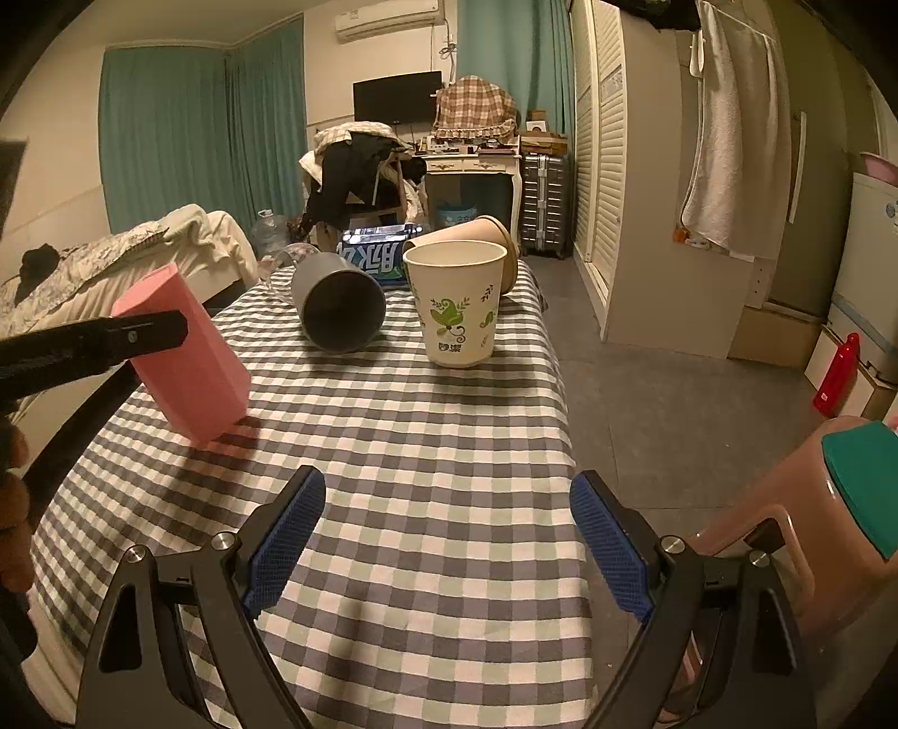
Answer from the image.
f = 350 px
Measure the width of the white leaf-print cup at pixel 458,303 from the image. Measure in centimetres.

5.7

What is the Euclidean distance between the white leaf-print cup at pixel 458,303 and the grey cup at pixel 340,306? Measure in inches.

5.6

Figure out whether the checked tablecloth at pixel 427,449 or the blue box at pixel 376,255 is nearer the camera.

checked tablecloth

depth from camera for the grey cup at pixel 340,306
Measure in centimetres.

31.1

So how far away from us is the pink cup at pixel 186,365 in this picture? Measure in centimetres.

14.3

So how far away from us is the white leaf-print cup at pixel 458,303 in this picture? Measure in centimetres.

22.0

